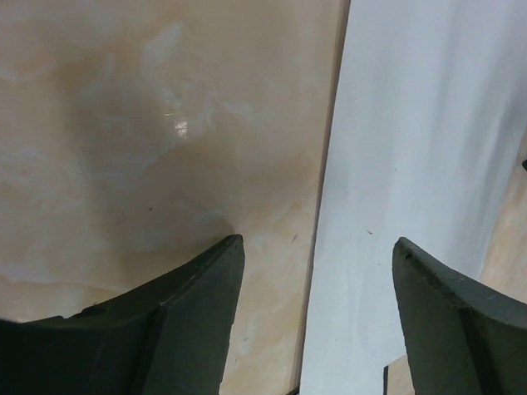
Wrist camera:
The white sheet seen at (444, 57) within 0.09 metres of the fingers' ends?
No.
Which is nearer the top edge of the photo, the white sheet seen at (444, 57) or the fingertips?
The white sheet seen at (444, 57).
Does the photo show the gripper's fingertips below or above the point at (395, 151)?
Below.
